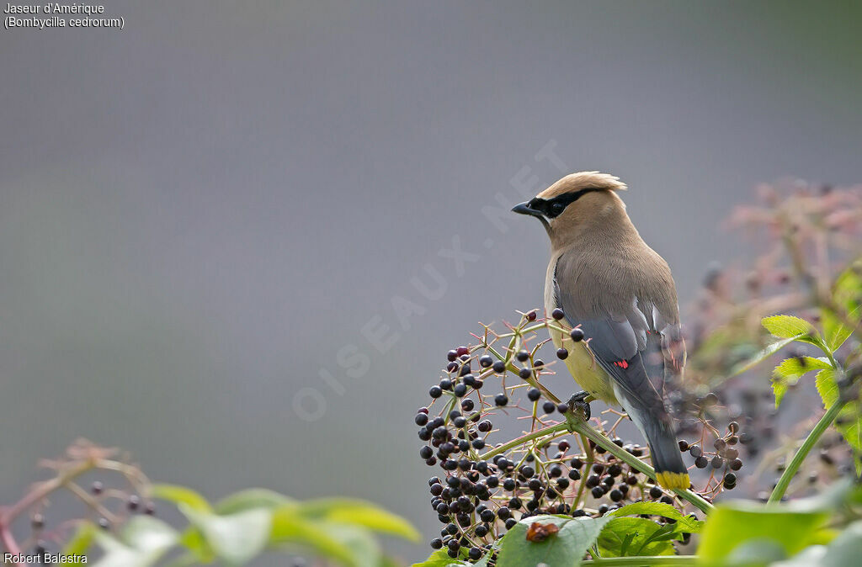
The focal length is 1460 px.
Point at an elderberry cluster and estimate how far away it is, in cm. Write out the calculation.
Pixel: (525, 458)
Endpoints: (417, 417), (731, 487)
Size in pixels = √((731 − 417)² + (487 − 417)²) = 322 px
Real size ≈ 14.3 cm
Distance = focal length × real size ÷ size in pixels = 1460 × 14.3 ÷ 322 = 64.8 cm
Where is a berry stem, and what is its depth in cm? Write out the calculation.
Pixel: (631, 459)
Endpoints: (566, 416), (710, 511)
Size in pixels = √((710 − 566)² + (511 − 416)²) = 173 px
Real size ≈ 7.1 cm
Distance = focal length × real size ÷ size in pixels = 1460 × 7.1 ÷ 173 = 59.9 cm
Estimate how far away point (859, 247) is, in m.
0.504
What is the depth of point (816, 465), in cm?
64.0
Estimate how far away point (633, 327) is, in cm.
95.9
